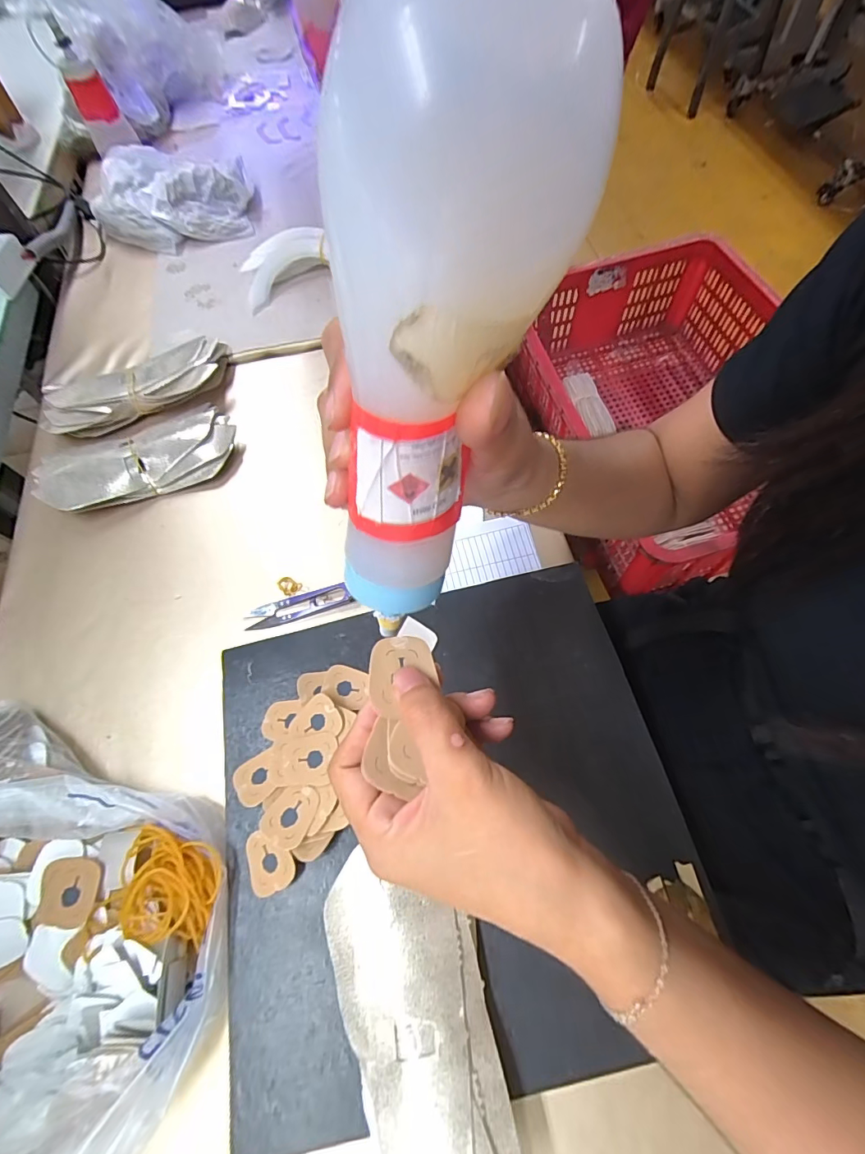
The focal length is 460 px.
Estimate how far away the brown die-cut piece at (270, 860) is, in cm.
30.5
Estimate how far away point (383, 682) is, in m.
0.216
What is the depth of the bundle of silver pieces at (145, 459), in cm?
47.9
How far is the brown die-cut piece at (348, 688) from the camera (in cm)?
35.6
